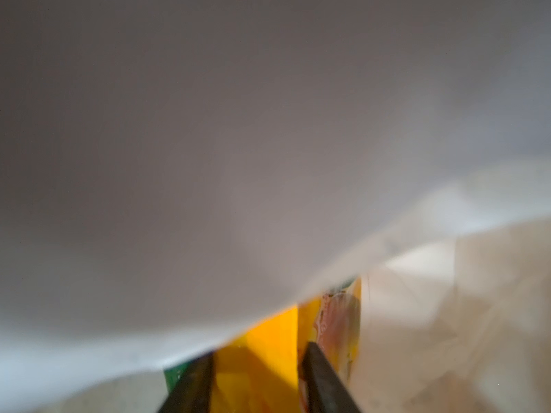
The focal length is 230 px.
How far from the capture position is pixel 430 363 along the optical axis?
194 millimetres

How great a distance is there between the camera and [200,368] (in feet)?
0.235

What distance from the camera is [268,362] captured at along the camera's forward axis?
67 mm

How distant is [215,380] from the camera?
0.070 m

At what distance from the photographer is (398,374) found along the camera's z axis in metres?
0.193

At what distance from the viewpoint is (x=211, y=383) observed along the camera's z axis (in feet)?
0.238

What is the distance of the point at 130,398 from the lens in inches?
8.49
